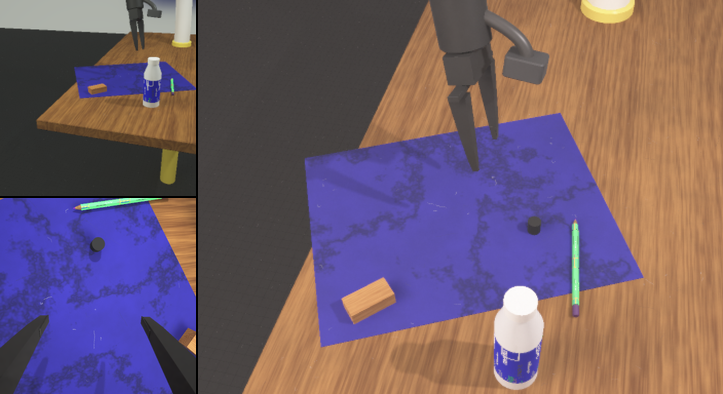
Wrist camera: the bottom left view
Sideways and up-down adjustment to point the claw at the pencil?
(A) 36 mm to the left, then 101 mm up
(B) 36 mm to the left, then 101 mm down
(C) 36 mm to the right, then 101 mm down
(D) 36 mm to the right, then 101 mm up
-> D
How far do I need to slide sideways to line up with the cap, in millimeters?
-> 2 mm to the right
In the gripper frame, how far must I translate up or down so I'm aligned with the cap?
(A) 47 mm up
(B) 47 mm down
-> A
